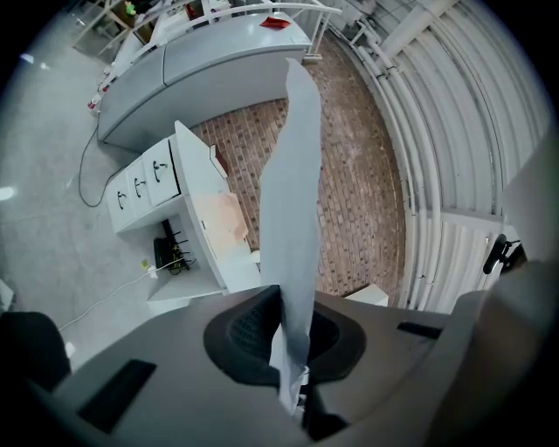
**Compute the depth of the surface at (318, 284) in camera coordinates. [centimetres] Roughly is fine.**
148

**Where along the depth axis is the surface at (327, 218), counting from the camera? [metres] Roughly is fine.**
1.34

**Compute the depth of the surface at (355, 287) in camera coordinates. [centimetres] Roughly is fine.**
156

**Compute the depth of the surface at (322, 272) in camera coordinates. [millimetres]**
1453

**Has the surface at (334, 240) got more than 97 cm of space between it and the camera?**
yes

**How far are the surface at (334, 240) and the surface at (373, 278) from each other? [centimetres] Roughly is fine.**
96

